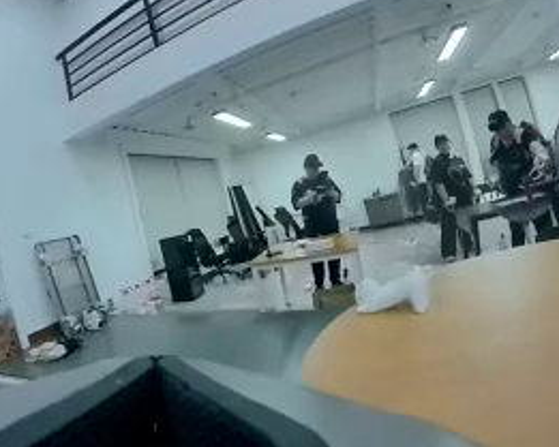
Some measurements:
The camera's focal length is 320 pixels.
- Is distance camera to the surface at column 67, row 73 smaller than 2m? (Y/N)
- N
- Taking depth into account, what's the distance between the surface at column 420, row 142 and the surface at column 67, row 73 (m)?
- 5.68m
- What distance separates the surface at column 86, row 41 from the surface at column 200, row 122 (m)?
- 2.05m
- Camera distance of the surface at column 420, row 142 (m)?
- 5.64m
- From this vantage point, how far off is the surface at column 320, row 270 (m)?
- 3.67m
- i need the depth for the surface at column 442, row 114
In m, please.
- 5.51m
- Tell me the distance from the viewpoint to the surface at column 200, row 122. In m, please.
- 4.71m
